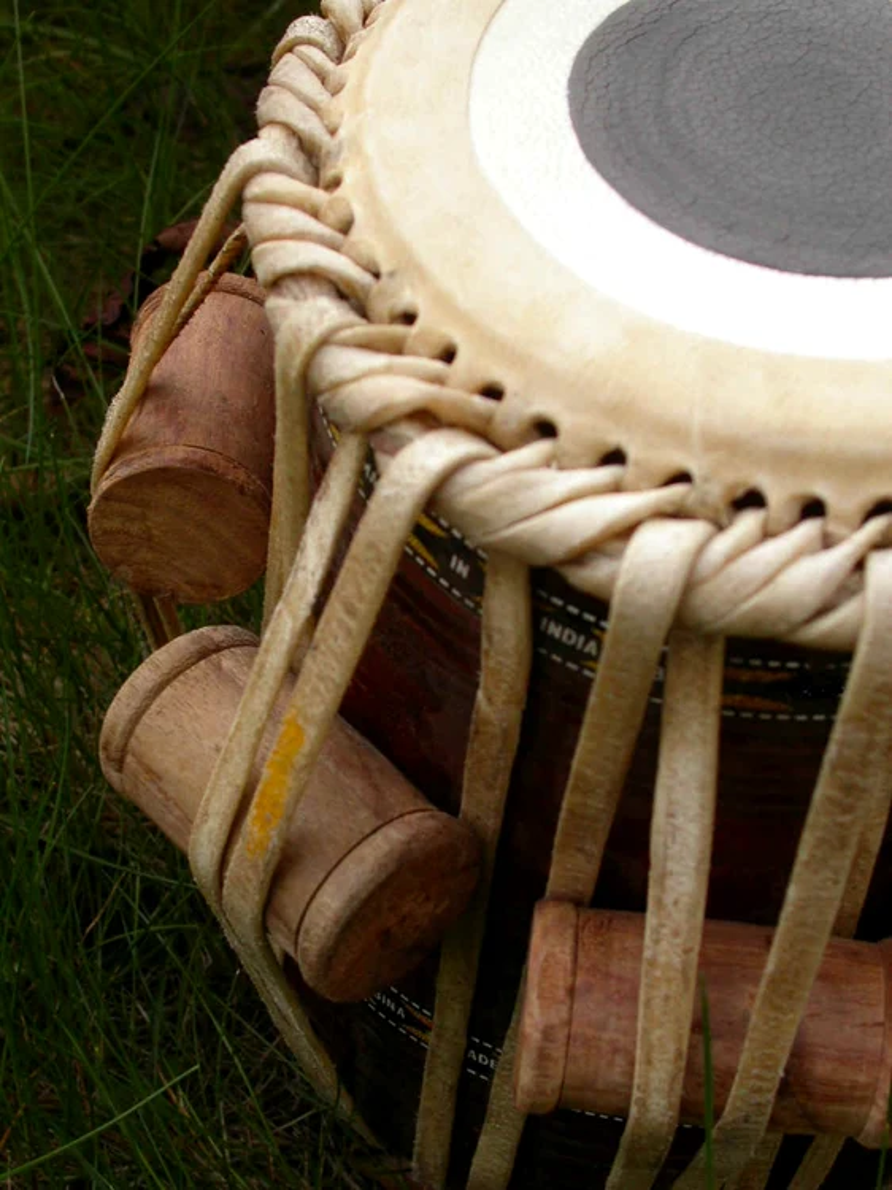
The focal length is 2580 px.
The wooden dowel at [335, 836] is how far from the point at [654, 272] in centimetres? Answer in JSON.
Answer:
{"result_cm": 12.7}
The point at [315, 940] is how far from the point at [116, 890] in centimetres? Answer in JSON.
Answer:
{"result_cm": 17.8}
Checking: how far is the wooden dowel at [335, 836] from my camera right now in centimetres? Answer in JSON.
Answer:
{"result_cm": 51.0}
